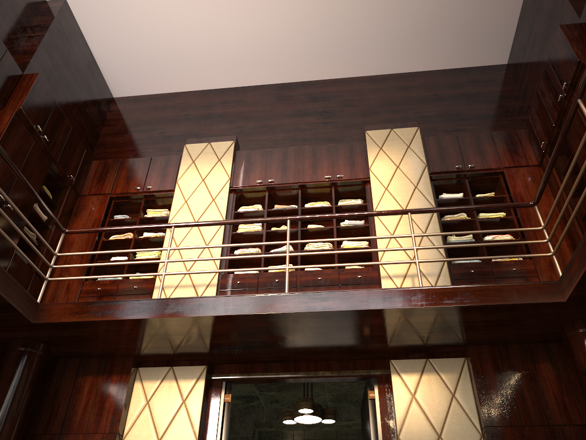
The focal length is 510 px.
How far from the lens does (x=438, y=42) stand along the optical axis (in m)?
6.51

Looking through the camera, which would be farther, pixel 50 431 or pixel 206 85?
pixel 206 85

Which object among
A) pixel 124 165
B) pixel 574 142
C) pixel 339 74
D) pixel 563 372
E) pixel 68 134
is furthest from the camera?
pixel 339 74

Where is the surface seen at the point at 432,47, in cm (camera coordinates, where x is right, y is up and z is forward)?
(181, 223, 657)

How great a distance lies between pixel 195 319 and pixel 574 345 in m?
2.70

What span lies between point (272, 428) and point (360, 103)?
13.3ft

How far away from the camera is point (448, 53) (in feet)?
21.8

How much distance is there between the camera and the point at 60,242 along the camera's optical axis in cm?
429

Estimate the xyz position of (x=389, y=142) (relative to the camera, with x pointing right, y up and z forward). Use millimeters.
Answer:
(1061, 842, 5552)

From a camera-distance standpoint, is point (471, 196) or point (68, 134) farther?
point (68, 134)

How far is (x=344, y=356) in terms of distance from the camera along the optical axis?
13.6 feet

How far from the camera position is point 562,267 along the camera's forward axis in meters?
4.44

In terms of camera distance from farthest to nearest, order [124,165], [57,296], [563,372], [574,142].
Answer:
[124,165]
[57,296]
[574,142]
[563,372]

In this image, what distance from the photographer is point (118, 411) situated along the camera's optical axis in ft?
13.0

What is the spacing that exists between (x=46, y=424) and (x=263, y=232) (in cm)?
249

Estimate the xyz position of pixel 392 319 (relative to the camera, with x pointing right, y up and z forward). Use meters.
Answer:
(0.71, -0.72, 3.65)

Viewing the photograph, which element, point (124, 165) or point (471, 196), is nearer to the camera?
point (471, 196)

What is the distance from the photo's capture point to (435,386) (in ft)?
12.7

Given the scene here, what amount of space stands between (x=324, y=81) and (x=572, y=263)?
4.49m

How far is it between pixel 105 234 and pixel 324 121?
117 inches

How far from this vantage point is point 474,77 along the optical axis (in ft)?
21.8

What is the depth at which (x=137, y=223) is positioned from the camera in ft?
17.8

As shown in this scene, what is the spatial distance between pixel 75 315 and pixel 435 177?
3.65 m
